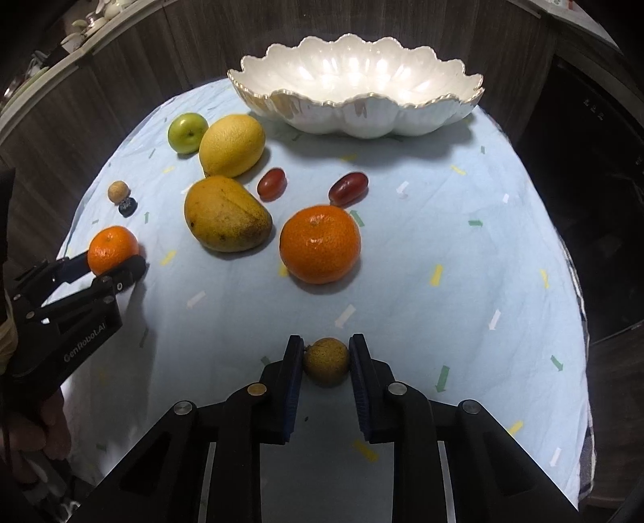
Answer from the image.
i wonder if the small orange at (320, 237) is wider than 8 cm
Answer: nope
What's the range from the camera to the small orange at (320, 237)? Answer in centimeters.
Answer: 12.5
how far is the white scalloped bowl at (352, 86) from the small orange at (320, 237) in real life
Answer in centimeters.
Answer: 28.3
